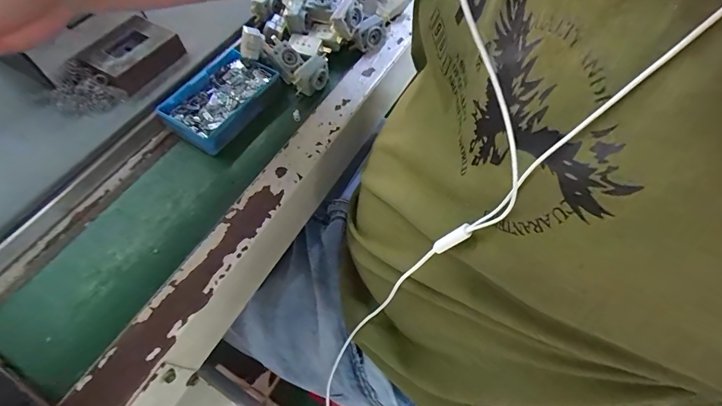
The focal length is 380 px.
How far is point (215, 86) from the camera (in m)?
0.391
